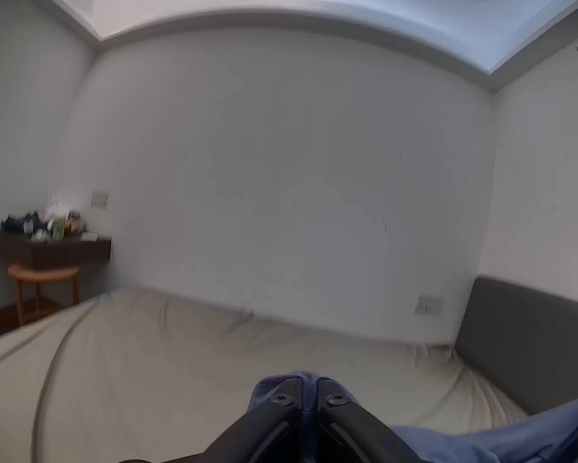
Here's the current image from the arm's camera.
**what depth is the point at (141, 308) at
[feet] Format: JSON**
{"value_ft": 3.3}

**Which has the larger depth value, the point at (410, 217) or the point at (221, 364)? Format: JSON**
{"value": "point at (410, 217)"}

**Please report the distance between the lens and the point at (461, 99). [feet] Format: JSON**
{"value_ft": 4.0}

